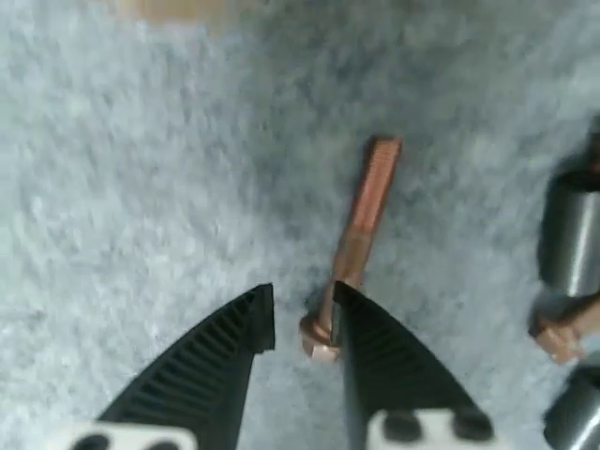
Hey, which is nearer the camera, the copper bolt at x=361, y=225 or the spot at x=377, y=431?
spot at x=377, y=431
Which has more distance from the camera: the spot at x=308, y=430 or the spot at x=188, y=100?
spot at x=308, y=430
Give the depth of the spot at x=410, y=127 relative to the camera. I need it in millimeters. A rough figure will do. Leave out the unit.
127
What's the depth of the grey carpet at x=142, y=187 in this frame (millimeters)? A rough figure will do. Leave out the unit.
133
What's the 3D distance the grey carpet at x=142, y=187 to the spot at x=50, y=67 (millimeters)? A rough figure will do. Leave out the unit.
41
